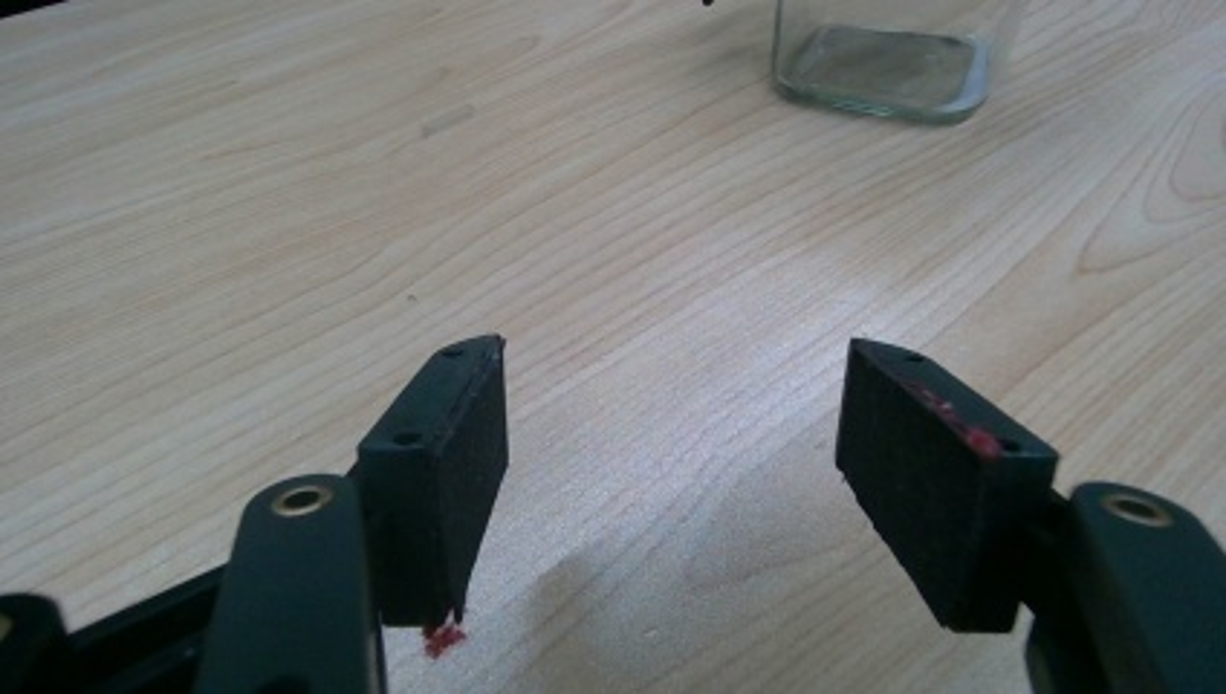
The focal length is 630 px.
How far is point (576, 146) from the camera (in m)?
0.213
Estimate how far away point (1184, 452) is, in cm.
12.4
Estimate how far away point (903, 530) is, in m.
0.082
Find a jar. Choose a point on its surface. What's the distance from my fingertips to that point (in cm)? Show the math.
Where the fingertips would meet: at (667, 389), depth ~ 11.4 cm
Jar: at (900, 59), depth ~ 22.0 cm
Forward = object depth - fingertip depth = 22.0 - 11.4 = 10.6 cm
Right of the fingertips ~ 9.2 cm
Down from the fingertips ~ -10.9 cm
Total distance = sqrt(forward**2 + right**2 + down**2) = sqrt(10.6**2 + 9.2**2 + (-10.9)**2) = 17.8 cm
